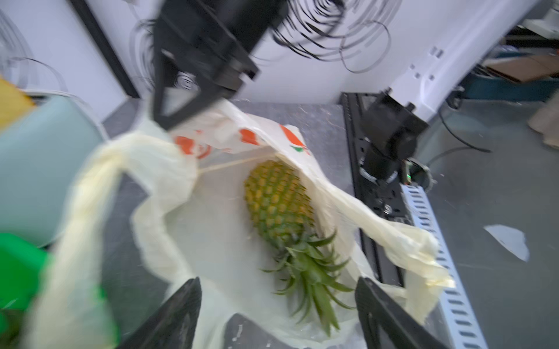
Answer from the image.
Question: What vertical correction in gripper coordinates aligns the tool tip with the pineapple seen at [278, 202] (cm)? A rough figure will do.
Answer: Down by 7 cm.

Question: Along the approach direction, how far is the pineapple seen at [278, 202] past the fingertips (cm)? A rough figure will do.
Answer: Approx. 17 cm.

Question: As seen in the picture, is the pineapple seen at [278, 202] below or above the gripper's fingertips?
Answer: Above.

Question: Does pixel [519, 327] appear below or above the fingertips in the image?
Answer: Below.

